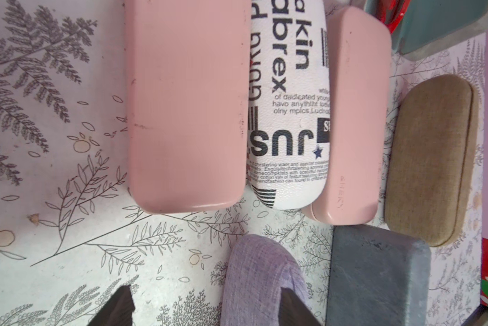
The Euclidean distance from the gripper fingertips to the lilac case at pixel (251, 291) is 5.5 cm.
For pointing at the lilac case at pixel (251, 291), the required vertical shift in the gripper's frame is down.
